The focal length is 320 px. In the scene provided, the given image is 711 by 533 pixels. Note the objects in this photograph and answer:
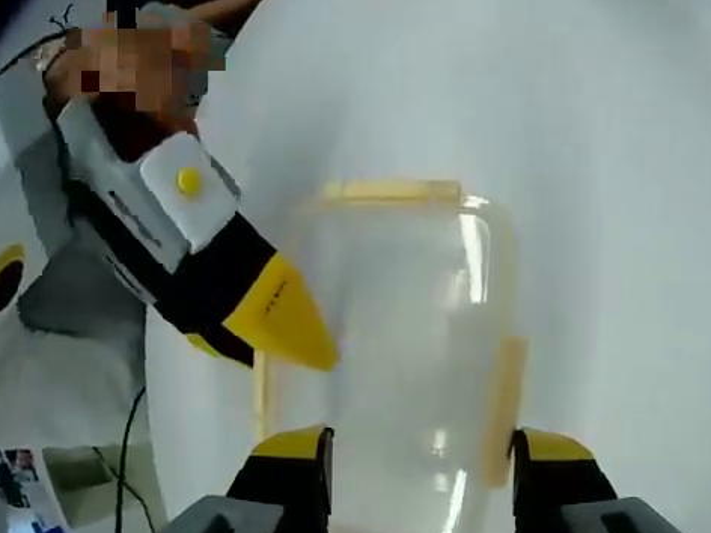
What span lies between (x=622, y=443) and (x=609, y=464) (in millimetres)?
16

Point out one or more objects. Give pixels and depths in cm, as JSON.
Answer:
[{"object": "white table", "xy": [645, 152], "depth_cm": 14.6}]

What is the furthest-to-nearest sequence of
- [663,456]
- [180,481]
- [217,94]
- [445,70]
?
[217,94] > [180,481] > [445,70] > [663,456]

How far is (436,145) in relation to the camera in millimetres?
205

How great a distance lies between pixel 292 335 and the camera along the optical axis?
0.10 meters

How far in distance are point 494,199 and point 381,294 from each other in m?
0.09

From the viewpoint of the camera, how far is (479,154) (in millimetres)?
192

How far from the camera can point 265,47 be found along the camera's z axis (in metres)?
0.32

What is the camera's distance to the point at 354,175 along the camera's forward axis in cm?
22.7

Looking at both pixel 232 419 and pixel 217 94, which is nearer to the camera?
pixel 232 419

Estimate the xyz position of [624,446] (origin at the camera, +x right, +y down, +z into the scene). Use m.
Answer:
(0.162, 0.112, 0.120)

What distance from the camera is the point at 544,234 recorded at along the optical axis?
168 mm

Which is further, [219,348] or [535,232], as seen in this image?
[535,232]

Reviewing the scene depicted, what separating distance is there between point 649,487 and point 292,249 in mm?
312

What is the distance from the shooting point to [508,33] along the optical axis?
20.5 centimetres

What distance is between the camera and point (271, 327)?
89mm

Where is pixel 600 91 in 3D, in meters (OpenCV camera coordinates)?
(0.180, -0.146, 0.166)

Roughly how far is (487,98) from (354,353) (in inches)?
8.00
